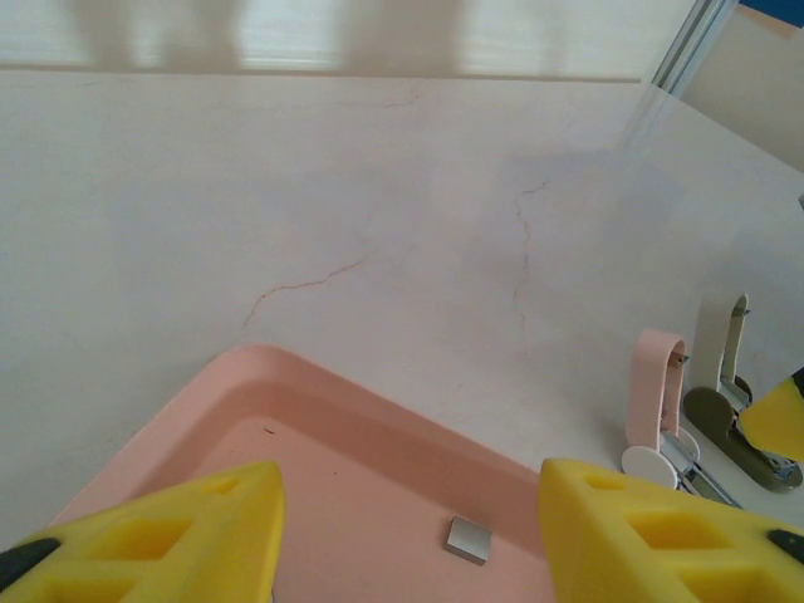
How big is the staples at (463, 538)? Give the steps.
True size: about 1.7 cm
Edge pixels: (448, 532), (489, 549)
Size in the image = sqrt((489 - 448)^2 + (549 - 532)^2) = 44 px
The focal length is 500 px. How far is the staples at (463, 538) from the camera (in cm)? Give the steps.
Depth = focal length * true size / size in the image = 500 * 1.7 / 44 = 19.3 cm
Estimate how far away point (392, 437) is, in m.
0.20
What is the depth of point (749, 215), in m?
0.50
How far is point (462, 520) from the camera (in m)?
0.20
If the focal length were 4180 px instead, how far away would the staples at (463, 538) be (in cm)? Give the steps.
Depth = focal length * true size / size in the image = 4180 * 1.7 / 44 = 161.5 cm
